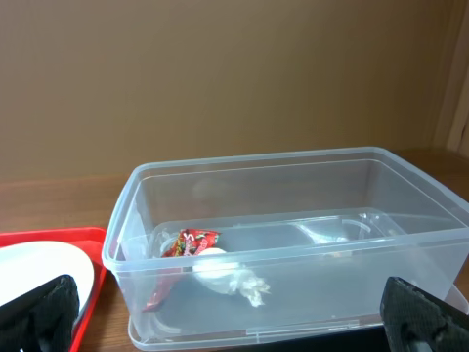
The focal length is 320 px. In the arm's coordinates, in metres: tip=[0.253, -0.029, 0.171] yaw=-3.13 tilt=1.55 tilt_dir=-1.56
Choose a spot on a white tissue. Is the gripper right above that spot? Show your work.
White tissue: pixel (234, 279)
Where the gripper would land: below the picture
Gap right in the picture: about -0.001 m
Gap up in the picture: about 0.114 m
Picture right, in the arm's axes = (cos(yaw), sin(yaw)) = (cos(-3.13), sin(-3.13)) = (-1.000, -0.012)
Picture up, in the arm's axes = (-sin(yaw), cos(yaw)) = (0.012, -1.000)
Move = gap right * picture right + gap up * picture up = -0.001 * (-1.000, -0.012) + 0.114 * (0.012, -1.000) = (0.002, -0.114) m
New position = tip + move = (0.253, -0.029) + (0.002, -0.114) = (0.255, -0.143) m
Length of the move = sqrt(0.002^2 + (-0.114)^2) = 0.114 m
Lined up (within 0.02 m)? 0.114 >= 0.02, so no
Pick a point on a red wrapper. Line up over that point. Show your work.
Red wrapper: pixel (183, 243)
Where the gripper would land: below the picture
Gap right in the picture: about -0.063 m
Gap up in the picture: about 0.241 m
Picture right, in the arm's axes = (cos(yaw), sin(yaw)) = (cos(-3.13), sin(-3.13)) = (-1.000, -0.012)
Picture up, in the arm's axes = (-sin(yaw), cos(yaw)) = (0.012, -1.000)
Move = gap right * picture right + gap up * picture up = -0.063 * (-1.000, -0.012) + 0.241 * (0.012, -1.000) = (0.066, -0.240) m
New position = tip + move = (0.253, -0.029) + (0.066, -0.240) = (0.319, -0.269) m
Length of the move = sqrt(0.066^2 + (-0.240)^2) = 0.249 m
Lined up already (within 0.02 m)? 0.249 >= 0.02, so no
